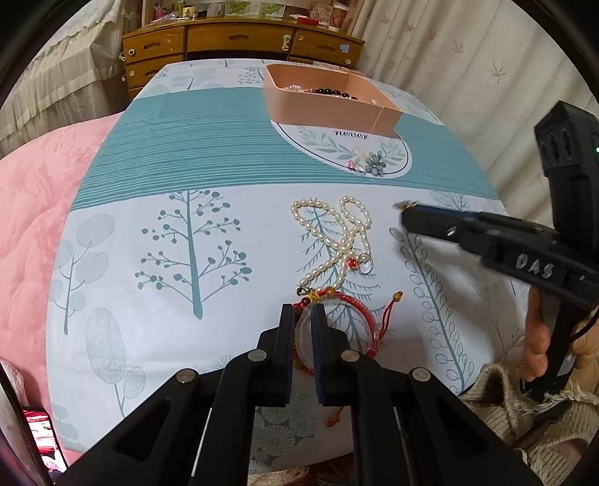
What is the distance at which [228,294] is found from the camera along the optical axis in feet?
0.473

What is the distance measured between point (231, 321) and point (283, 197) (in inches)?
4.31

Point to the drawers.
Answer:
(240, 41)

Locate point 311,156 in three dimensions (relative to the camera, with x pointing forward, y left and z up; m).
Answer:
(0.226, -0.014, 0.102)

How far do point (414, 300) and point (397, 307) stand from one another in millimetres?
21

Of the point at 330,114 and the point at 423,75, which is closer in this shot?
the point at 330,114

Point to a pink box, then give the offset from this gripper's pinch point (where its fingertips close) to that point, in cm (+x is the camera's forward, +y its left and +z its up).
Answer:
[330, 107], offset (10.6, -3.9, 21.3)

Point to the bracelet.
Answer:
(354, 303)

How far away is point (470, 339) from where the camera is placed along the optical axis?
166 millimetres

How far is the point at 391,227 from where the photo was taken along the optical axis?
0.667 feet

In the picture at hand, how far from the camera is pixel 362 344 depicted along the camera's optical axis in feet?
0.480

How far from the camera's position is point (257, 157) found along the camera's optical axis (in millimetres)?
209

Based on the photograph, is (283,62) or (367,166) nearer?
(367,166)

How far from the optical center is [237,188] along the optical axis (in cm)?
18.6

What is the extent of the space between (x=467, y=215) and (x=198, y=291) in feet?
0.589

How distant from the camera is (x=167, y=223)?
15.7 centimetres

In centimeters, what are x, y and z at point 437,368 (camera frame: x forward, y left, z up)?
(14.7, -11.5, -9.4)

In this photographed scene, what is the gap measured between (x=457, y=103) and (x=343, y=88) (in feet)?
1.307

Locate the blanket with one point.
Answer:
(41, 209)

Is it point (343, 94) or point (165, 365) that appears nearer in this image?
point (165, 365)

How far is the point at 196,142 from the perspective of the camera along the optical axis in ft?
0.673

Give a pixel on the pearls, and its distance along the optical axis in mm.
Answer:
(339, 239), 183 mm

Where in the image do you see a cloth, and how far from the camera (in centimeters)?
(210, 157), 19.8 centimeters
